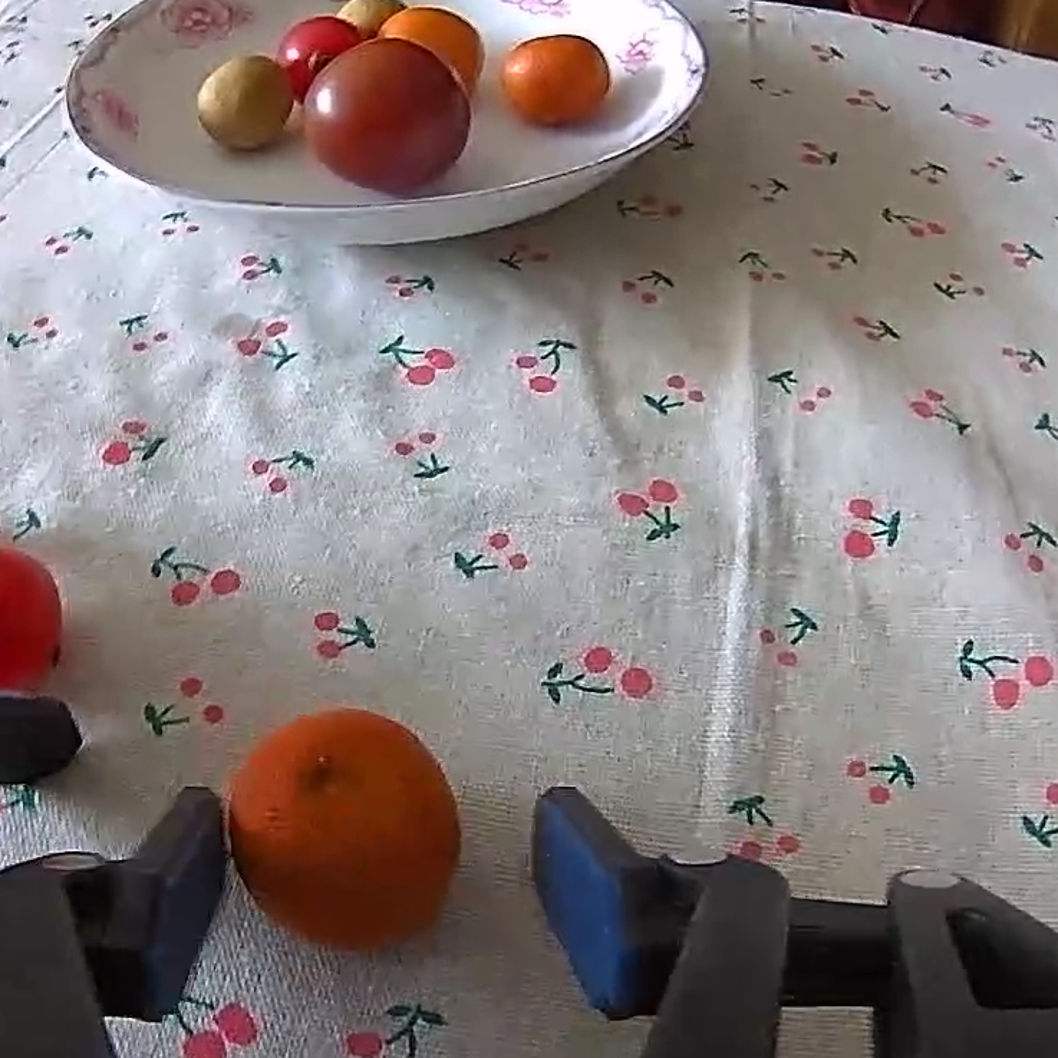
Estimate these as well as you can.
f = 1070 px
Q1. If I pad the canvas so the white floral plate at pixel (137, 79) ends up centred, which side needs no padding, right or left?
A1. Right.

Q2. Poking the small orange at pixel (345, 817) so it moves toward the image's vertical centre line: left or right side?
A2. Left.

